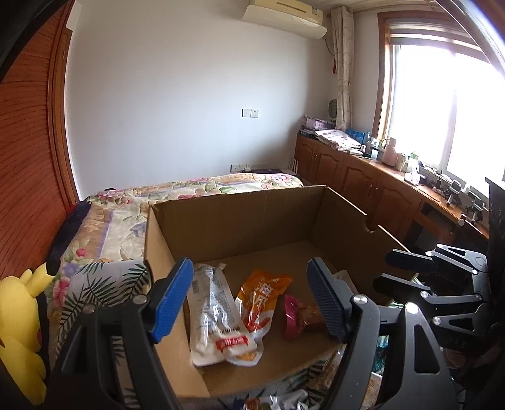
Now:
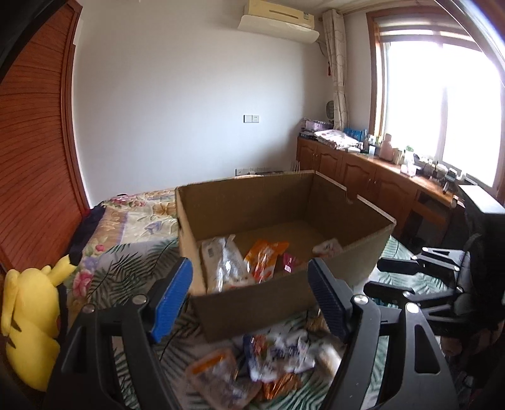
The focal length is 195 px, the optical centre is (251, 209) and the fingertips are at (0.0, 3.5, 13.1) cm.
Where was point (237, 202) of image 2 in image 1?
[230, 223]
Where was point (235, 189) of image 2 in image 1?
[229, 206]
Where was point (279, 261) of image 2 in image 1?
[279, 304]
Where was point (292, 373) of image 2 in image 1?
out of view
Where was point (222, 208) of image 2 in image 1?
[210, 230]
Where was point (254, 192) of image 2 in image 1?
[252, 210]
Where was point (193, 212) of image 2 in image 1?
[173, 234]
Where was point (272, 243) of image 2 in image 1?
[271, 278]
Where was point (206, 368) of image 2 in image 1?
out of view
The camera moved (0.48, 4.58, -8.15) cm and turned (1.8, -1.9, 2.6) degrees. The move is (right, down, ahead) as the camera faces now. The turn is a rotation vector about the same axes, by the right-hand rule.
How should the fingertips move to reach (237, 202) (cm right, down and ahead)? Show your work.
Same point in image 1: (230, 223)
Lens distortion: small
With the camera's turn undone = (230, 223) rotated by (-1.8, 1.9, -2.6) degrees = (237, 230)
Disparity in y = 230 - 202 = 28 px
Pixels from centre = 230 - 209 = 21 px
Depth = (focal length × move down - pixels from centre × move ahead) / disparity = (195 × 4.58 - 21 × (-8.15)) / 28 = (893.1 - (-171.15)) / 28 = 1064.25 / 28 = 38.0 cm
Right of the camera = (x - centre x) × depth / focal length = (237 - 251) × 38.0 / 195 = -2.7 cm
Down from the camera = (y - centre y) × depth / focal length = (202 - 209) × 38.0 / 195 = -1.4 cm
Offset = (right, down, depth) - fingertips = (-2.7, -1.4, 38.0) - (0.0, 3.5, 13.1) = (-2.7, -4.9, 24.9) cm
Between the fingers? no
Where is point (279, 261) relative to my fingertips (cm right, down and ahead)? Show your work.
Same point in image 1: (279, 304)
Lens distortion: too large to triangulate
Depth ≈ 30.4 cm
Right of the camera ≈ 4.6 cm
Down from the camera ≈ 8.5 cm
Offset = (right, down, depth) - fingertips = (4.6, 8.5, 30.4) - (0.0, 3.5, 13.1) = (4.6, 5.0, 17.3) cm
Between the fingers? no
